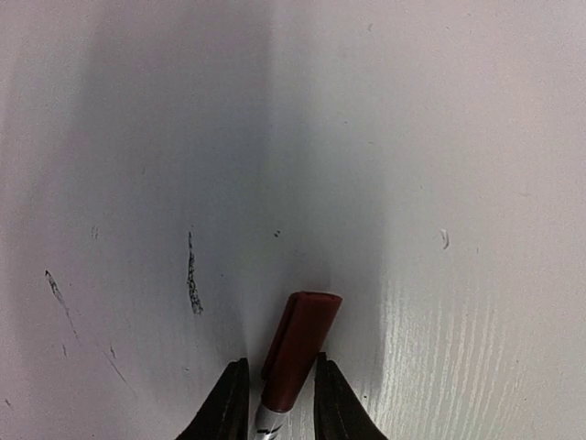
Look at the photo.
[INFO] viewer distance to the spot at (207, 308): 9.7 cm.
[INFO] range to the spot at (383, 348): 9.5 cm.
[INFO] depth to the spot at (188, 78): 9.5 cm.
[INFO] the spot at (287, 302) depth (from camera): 9.4 cm.
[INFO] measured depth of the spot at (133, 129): 9.6 cm.
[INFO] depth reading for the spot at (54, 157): 9.8 cm.
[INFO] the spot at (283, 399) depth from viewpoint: 8.7 cm.
